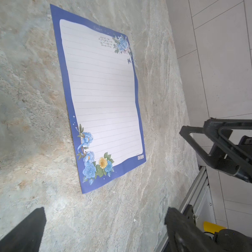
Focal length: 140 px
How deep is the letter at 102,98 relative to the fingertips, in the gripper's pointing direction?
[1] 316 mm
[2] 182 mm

2

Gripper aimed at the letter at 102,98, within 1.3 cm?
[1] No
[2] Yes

1

